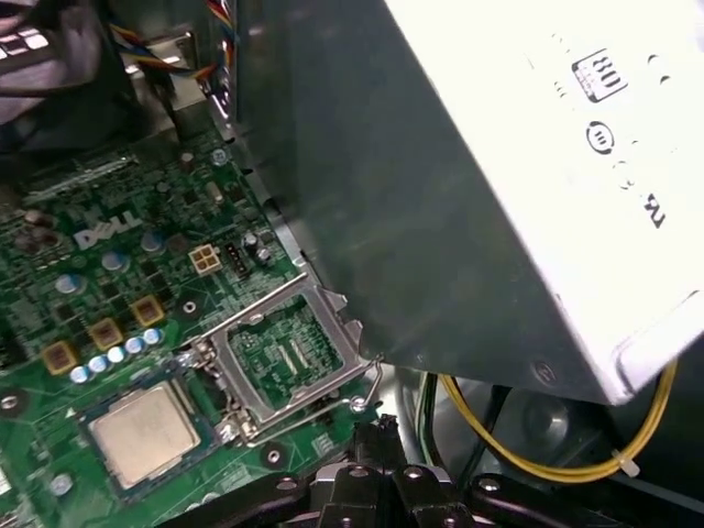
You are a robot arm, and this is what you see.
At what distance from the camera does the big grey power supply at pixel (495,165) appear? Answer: 0.07m
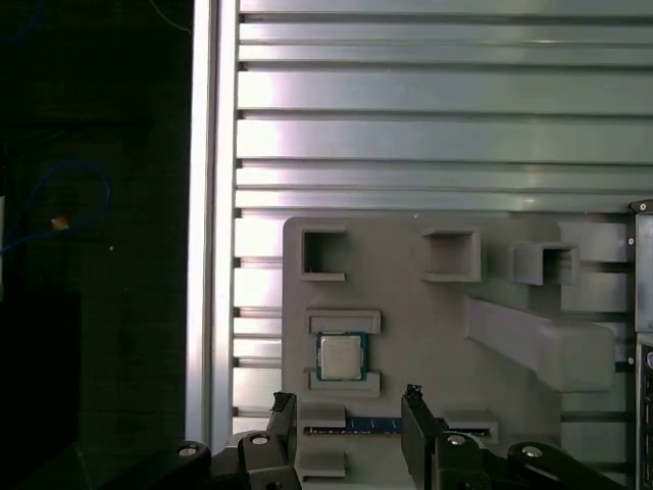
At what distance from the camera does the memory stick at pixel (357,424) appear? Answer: 0.30m
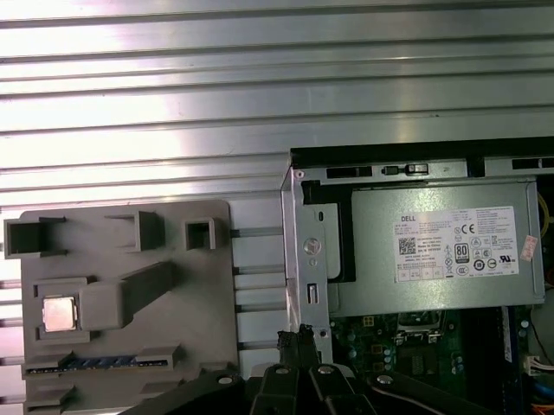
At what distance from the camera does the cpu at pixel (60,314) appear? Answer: 0.34m
